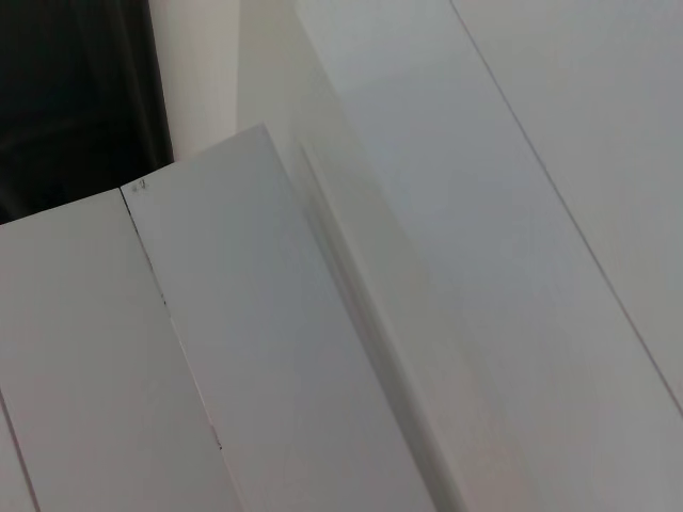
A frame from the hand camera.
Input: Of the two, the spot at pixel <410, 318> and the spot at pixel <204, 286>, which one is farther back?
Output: spot at pixel <204, 286>
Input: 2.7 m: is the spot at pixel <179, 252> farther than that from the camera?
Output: No.
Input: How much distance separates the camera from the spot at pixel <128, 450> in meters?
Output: 1.4
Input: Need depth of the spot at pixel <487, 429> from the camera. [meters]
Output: 1.0
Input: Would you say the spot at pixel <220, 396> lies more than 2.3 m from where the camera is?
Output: No.
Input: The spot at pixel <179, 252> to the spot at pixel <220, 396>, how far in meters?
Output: 0.3
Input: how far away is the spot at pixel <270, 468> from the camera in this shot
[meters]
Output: 1.4
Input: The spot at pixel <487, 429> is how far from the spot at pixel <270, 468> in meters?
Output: 0.6
